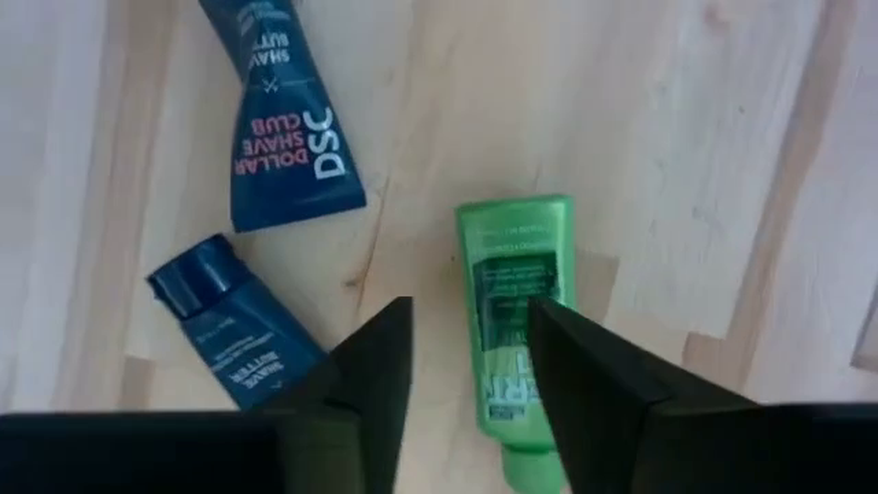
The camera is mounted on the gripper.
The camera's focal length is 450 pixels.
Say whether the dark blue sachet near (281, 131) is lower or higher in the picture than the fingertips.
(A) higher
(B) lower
A
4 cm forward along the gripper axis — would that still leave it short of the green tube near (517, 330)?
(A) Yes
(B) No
B
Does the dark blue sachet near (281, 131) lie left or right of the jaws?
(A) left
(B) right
A
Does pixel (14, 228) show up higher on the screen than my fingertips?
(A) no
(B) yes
B
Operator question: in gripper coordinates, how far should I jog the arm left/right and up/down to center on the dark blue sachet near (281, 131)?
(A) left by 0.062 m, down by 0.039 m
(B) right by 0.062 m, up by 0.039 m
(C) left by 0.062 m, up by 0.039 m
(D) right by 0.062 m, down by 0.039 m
C
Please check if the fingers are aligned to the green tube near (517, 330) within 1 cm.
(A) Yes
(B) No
B
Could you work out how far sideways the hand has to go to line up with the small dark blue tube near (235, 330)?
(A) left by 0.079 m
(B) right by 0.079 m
A
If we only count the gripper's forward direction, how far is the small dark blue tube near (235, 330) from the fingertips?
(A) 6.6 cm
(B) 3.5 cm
B
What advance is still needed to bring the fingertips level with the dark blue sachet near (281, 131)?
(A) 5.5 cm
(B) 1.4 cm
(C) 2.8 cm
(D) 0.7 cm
A
